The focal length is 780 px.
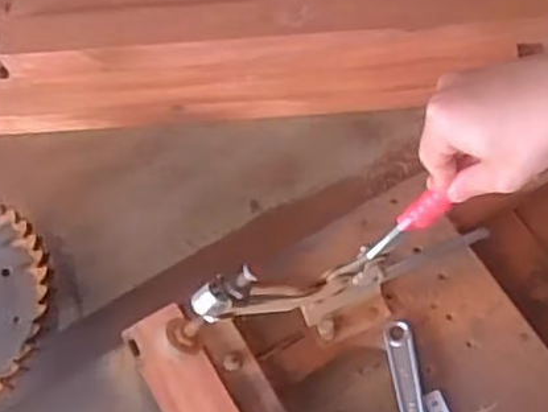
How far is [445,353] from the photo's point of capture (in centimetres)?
65.2

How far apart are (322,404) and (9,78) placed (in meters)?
0.51

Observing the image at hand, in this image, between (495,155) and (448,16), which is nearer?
(495,155)

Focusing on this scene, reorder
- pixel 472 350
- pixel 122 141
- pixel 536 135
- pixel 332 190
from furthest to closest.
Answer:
pixel 122 141
pixel 332 190
pixel 472 350
pixel 536 135

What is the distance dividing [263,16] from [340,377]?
0.39 meters

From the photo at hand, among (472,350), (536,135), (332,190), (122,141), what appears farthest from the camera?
(122,141)

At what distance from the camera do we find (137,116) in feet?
2.92

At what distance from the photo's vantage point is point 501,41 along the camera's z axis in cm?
82.4

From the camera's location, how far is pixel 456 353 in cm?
65.0

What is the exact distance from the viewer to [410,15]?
82.7cm

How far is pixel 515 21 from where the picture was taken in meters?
0.81

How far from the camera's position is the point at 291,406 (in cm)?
72.4

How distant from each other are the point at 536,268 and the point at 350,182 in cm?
21.3

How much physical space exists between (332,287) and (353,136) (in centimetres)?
28.5

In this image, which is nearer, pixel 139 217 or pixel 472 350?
pixel 472 350

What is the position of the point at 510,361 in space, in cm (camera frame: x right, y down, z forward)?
(20.2, 13.3, 63.8)

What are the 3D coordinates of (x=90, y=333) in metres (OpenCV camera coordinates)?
(-0.175, 0.124, 0.777)

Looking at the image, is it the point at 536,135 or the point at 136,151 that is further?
the point at 136,151

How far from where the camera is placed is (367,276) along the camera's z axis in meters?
0.61

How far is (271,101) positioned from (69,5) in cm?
25.5

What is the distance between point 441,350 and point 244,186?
0.29 metres

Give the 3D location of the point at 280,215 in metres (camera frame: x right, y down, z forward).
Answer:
(0.008, 0.011, 0.811)

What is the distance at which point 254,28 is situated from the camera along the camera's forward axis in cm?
85.0
